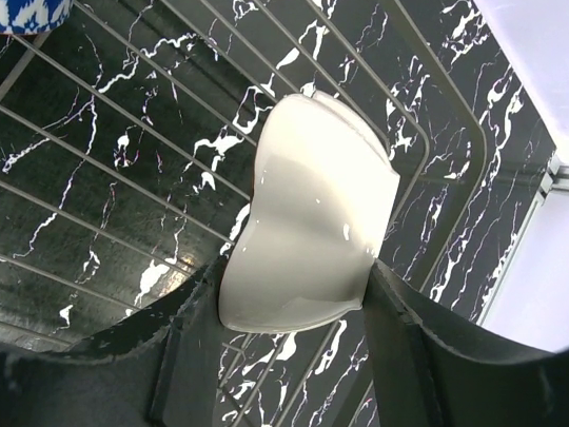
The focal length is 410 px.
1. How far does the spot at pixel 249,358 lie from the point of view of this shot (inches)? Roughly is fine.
It's about 12 inches away.
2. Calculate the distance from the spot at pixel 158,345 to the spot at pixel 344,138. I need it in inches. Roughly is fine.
roughly 3 inches
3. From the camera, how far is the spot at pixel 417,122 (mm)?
Depth: 367 millimetres.
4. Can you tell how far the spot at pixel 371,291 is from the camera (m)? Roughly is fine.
Estimated at 0.12 metres.
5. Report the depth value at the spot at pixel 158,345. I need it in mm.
Looks like 75 millimetres.
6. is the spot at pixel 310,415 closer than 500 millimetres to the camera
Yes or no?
Yes
